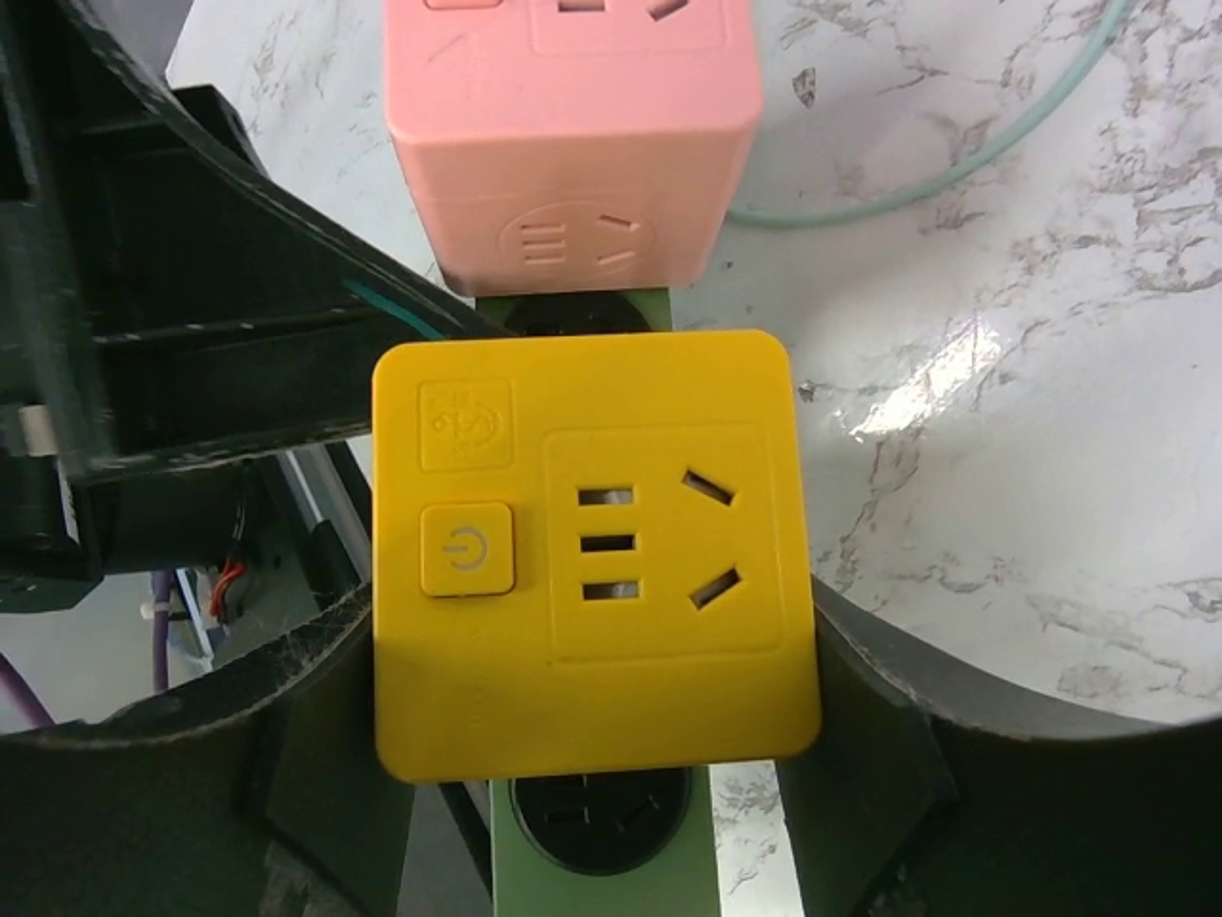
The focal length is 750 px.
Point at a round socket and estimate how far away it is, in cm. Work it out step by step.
Location: (596, 822)
Endpoints: (522, 830), (682, 819)
Size in the image = sqrt((682 - 522)^2 + (830 - 819)^2) = 160 px
True size ≈ 2.8 cm
Depth = focal length * true size / size in the image = 750 * 2.8 / 160 = 13.1 cm
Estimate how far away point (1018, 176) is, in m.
0.17
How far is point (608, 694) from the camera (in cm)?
9.6
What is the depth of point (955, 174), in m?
0.18
